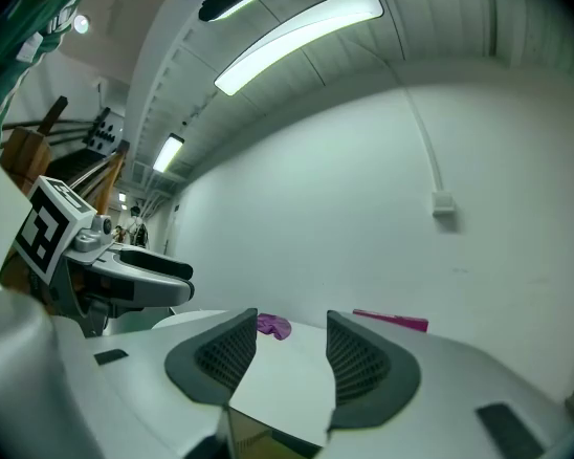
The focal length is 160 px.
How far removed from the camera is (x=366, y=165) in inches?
28.42

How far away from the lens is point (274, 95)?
1.277 m

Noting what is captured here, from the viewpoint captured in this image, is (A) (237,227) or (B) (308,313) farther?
(A) (237,227)

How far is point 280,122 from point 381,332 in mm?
1600

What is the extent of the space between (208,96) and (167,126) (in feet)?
2.849

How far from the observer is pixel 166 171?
2388 mm

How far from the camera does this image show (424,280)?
0.463 metres

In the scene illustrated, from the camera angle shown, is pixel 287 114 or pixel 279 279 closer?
pixel 279 279

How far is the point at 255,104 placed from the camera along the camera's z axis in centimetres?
139.0

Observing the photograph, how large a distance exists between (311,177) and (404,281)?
0.717 metres

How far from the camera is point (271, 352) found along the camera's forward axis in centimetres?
42.1

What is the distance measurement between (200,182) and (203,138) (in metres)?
0.630

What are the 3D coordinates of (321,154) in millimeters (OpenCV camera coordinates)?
(206, -460, 912)

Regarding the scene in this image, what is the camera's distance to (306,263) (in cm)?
79.3

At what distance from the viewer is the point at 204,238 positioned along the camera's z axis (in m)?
1.572

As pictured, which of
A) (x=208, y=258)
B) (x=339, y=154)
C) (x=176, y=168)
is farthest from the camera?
(x=176, y=168)

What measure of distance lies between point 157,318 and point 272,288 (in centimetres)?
211.0

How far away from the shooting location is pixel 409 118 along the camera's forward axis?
2.021ft

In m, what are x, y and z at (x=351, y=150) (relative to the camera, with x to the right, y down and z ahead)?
(0.353, -0.440, 0.792)

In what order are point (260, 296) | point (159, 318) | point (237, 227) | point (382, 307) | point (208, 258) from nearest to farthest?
point (382, 307) → point (260, 296) → point (237, 227) → point (208, 258) → point (159, 318)

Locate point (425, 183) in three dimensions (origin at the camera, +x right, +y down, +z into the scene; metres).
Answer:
(0.587, -0.200, 0.531)

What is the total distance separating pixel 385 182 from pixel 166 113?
2.405 m

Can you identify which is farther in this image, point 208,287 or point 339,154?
point 208,287
